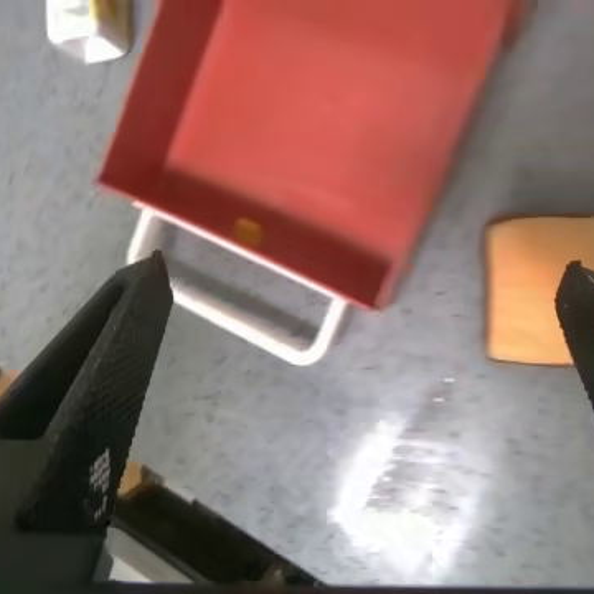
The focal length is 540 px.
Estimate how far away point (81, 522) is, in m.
0.076
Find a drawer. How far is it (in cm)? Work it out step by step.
Pixel: (311, 124)
Edge pixels: (139, 66), (436, 195)
Size in the image = √((436 - 139)² + (195 - 66)²) = 324 px
Real size ≈ 20.1 cm
Depth = focal length × real size / size in the image = 540 × 20.1 / 324 = 33.5 cm
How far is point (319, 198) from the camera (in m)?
0.349
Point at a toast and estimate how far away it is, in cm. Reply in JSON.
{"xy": [528, 289], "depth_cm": 29.7}
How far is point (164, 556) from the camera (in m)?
0.445
